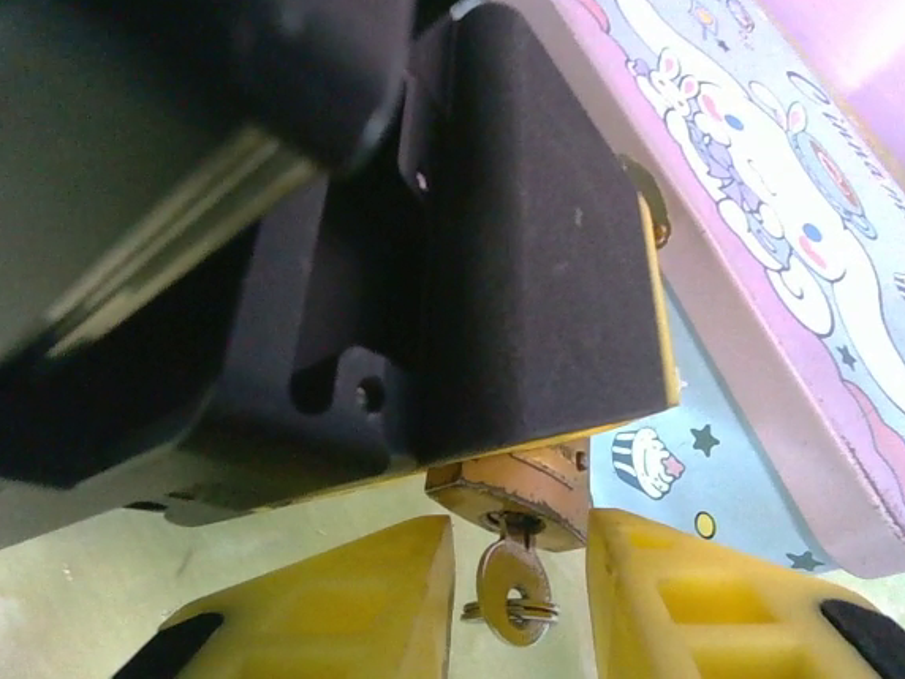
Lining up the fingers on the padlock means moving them 0.1 inches to the left and 0.4 inches up.
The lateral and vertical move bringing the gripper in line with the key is 0.1 inches to the left and 0.2 inches down.
